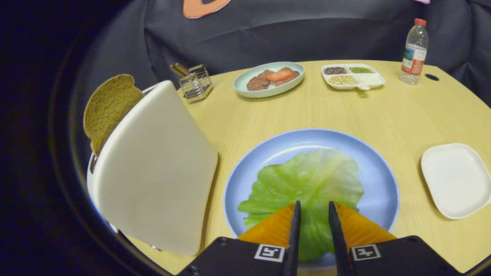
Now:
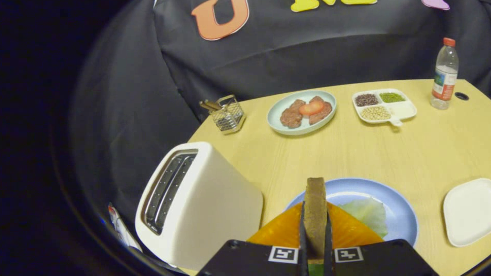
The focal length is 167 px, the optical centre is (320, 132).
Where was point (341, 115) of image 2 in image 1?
[309, 81]
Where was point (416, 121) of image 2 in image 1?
[384, 90]
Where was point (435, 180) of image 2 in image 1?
[408, 140]
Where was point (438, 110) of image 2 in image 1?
[407, 85]
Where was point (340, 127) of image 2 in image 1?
[306, 91]
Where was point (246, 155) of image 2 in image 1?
[208, 119]
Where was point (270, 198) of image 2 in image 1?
[227, 156]
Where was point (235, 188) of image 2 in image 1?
[189, 130]
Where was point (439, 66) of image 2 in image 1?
[409, 44]
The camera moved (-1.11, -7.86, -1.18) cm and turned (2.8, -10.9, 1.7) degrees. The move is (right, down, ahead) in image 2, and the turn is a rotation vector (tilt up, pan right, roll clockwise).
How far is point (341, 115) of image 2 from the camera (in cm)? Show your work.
Match in image 1: (309, 81)
Lens distortion: too large to triangulate
Depth by eye ≈ 46.0 cm
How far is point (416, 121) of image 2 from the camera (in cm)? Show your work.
Match in image 1: (384, 90)
Lens distortion: too large to triangulate
Depth by eye ≈ 38.2 cm
